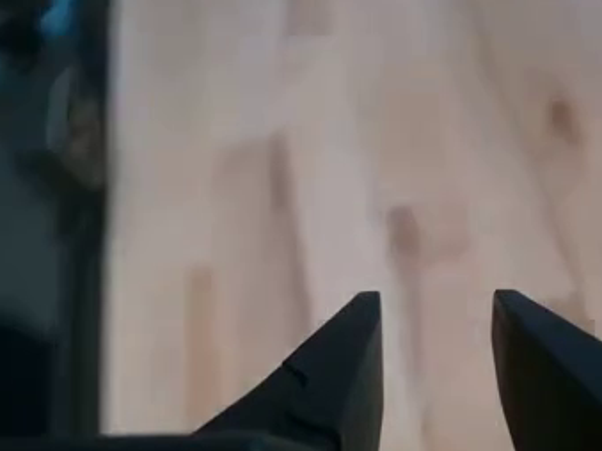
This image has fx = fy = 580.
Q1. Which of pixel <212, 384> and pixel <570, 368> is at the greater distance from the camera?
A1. Pixel <212, 384>

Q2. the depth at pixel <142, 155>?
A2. 12.8 inches

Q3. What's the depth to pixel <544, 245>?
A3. 10.8 inches

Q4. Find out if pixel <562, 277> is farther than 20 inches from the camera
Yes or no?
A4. No

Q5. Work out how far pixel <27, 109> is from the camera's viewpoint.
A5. 10.9 inches

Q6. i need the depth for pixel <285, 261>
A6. 11.3 inches

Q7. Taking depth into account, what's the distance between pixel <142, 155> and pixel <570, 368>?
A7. 11.3 inches

